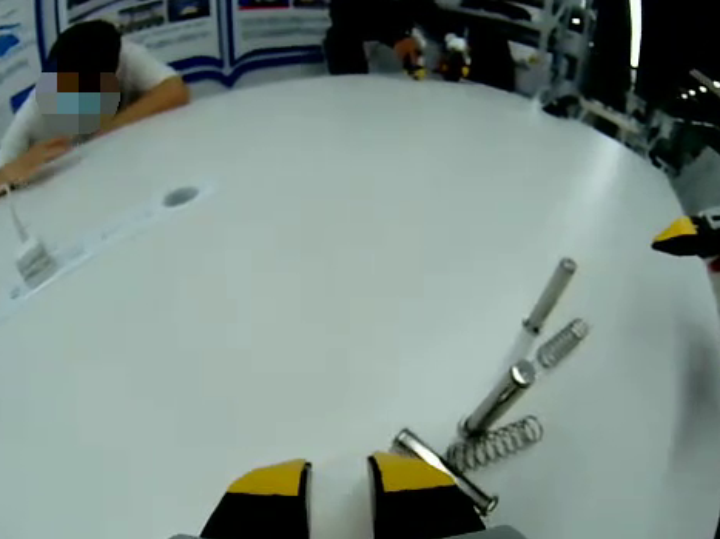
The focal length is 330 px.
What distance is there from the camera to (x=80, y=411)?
12.6 centimetres

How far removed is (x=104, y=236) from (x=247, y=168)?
0.181 metres

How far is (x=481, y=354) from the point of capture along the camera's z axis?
0.607 feet

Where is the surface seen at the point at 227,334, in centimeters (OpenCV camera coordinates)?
(-7.9, 3.8, 18.2)

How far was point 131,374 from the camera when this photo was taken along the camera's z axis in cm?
15.2

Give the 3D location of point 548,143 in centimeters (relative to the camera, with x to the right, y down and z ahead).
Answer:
(42.5, -29.3, 61.3)

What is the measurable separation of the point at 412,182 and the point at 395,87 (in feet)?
2.331

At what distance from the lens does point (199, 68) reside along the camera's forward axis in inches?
61.25

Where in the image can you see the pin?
[452,473]

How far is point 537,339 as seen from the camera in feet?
0.646

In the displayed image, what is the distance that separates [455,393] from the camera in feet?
0.541

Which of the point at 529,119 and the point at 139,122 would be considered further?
the point at 529,119

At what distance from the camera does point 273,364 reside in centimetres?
17.0

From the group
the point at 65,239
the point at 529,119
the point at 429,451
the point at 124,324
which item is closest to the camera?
the point at 429,451

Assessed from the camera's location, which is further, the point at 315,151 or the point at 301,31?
the point at 301,31

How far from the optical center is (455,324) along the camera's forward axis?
0.664ft

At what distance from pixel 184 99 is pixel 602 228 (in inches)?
36.25

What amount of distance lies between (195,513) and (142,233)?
0.819 ft
